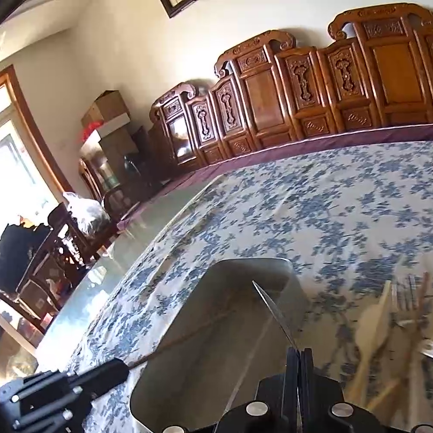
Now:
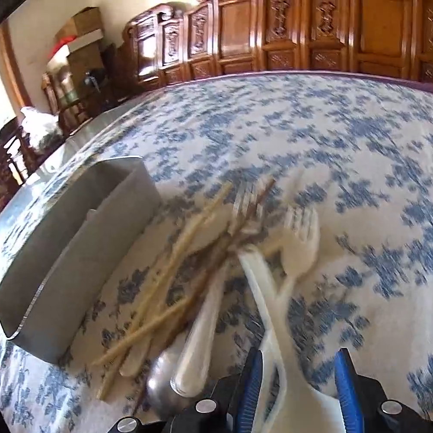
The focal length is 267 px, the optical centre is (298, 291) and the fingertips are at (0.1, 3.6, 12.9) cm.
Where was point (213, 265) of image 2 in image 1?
[405, 354]
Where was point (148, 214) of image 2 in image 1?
[302, 313]
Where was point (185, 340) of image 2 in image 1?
[404, 415]
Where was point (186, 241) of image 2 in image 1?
[373, 339]
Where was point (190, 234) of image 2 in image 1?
[375, 332]
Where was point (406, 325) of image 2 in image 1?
out of view
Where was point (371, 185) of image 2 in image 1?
out of view
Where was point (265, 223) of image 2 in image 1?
[422, 311]
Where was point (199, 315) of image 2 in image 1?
[412, 396]
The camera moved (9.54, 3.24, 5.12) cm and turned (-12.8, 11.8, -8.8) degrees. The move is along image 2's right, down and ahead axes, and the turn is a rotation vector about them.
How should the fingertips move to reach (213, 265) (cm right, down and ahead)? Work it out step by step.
Match in image 1: (405, 354)
Lens distortion: too large to triangulate
Depth ≈ 18.4 cm
Right of the camera ≈ -6.1 cm
Down from the camera ≈ -1.9 cm
Offset = (right, down, depth) - fingertips = (-6.1, -1.9, 18.4) - (0.1, 3.6, 12.9) = (-6.2, -5.5, 5.5) cm
Is that point where the fingertips would close? no
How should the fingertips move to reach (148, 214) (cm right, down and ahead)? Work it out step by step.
Match in image 1: (302, 313)
Lens distortion: too large to triangulate
Depth ≈ 22.3 cm
Right of the camera ≈ -14.7 cm
Down from the camera ≈ -7.5 cm
Offset = (right, down, depth) - fingertips = (-14.7, -7.5, 22.3) - (0.1, 3.6, 12.9) = (-14.8, -11.1, 9.4) cm
Is that point where the fingertips would close? no
